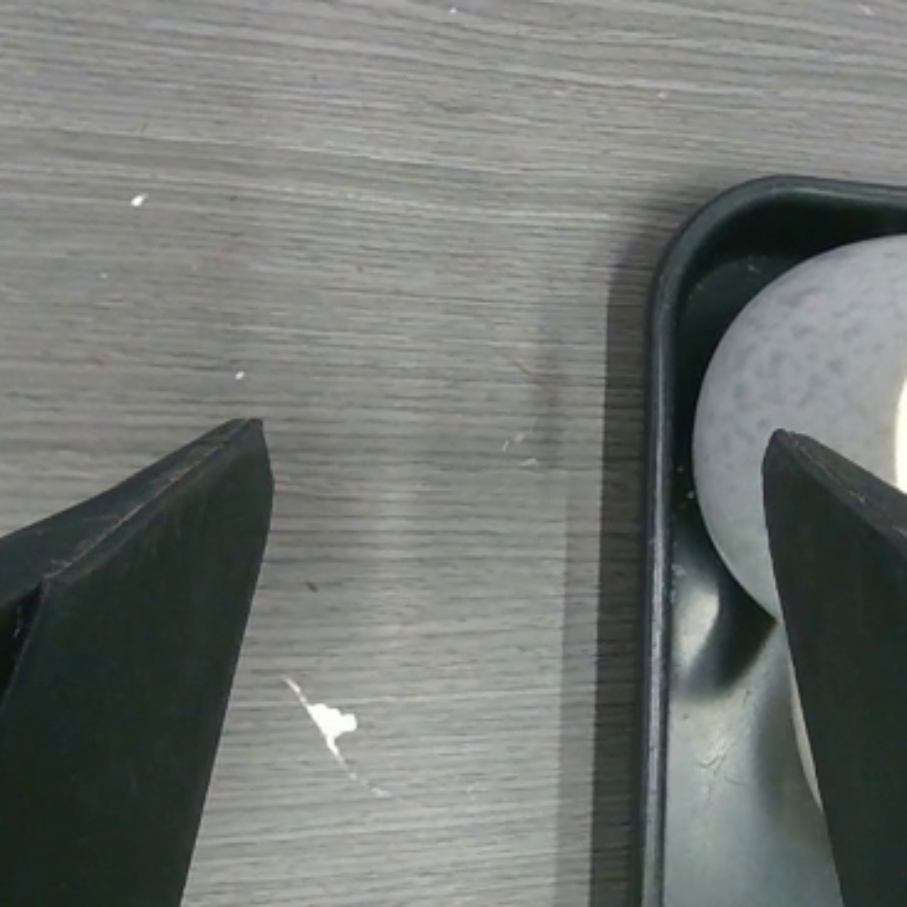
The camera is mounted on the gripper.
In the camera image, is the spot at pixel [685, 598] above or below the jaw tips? below
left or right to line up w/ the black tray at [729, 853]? right
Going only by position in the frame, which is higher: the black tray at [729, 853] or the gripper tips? the gripper tips
